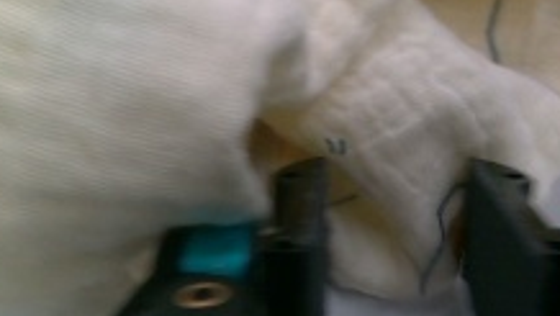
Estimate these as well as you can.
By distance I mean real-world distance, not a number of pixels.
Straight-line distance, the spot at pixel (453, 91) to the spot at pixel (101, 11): 54 mm.
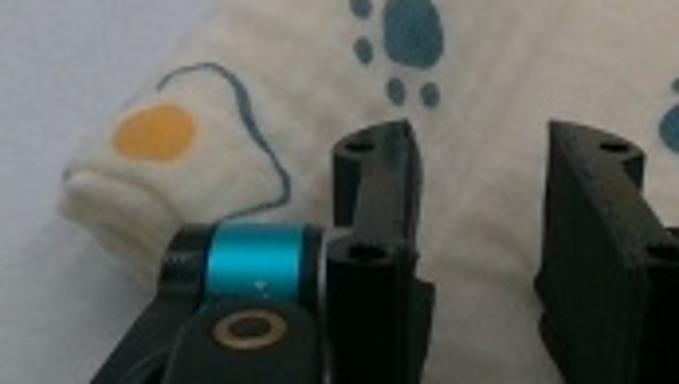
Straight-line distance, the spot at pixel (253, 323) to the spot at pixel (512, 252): 42 mm.
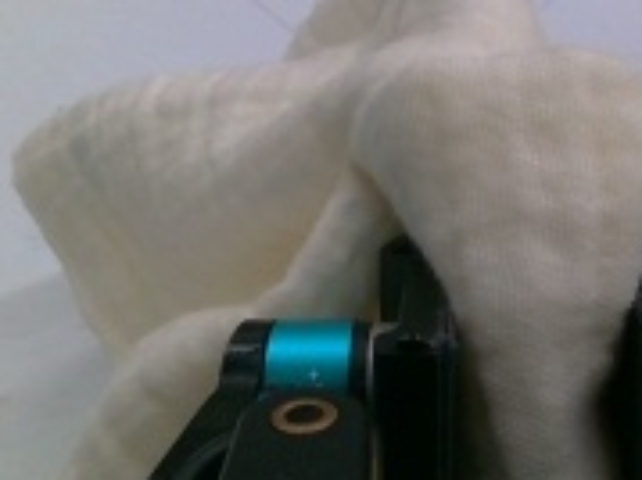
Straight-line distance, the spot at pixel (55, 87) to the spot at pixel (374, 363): 260 mm.
